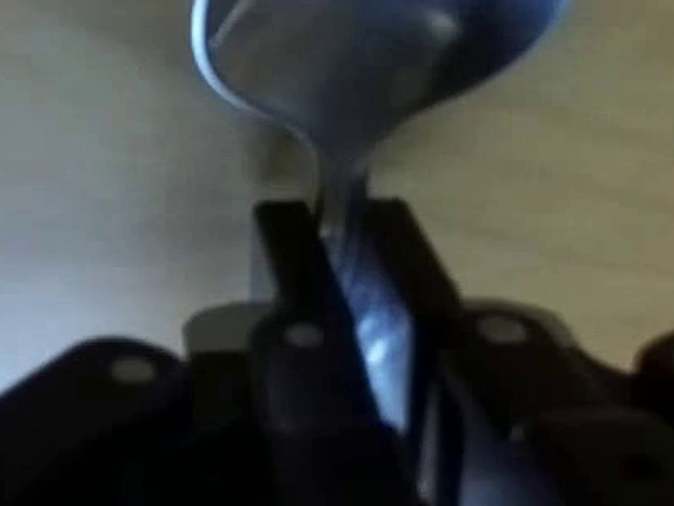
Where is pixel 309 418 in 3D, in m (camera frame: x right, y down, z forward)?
(-0.003, 0.014, 0.109)

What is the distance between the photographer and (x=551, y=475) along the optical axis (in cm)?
10.6

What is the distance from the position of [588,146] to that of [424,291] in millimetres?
44

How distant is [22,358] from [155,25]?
0.075 meters

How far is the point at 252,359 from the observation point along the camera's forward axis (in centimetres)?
12.6

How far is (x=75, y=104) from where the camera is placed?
0.150 meters

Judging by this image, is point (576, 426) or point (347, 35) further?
point (347, 35)

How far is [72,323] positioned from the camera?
18.9 centimetres

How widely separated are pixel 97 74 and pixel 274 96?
22mm

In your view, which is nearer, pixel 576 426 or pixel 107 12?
pixel 576 426

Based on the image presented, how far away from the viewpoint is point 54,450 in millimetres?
105

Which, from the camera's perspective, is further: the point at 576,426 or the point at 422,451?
the point at 422,451

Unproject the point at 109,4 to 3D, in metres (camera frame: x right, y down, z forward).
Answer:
(-0.026, -0.029, 0.138)

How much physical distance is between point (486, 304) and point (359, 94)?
1.18 inches

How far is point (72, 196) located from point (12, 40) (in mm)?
30

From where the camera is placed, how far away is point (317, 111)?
15.0cm

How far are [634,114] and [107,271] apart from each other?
0.076m

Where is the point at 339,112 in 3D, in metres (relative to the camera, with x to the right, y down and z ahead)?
(0.000, -0.017, 0.151)

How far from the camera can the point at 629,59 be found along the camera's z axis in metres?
0.163

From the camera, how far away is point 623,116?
17.2 cm

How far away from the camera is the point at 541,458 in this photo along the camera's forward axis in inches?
4.27
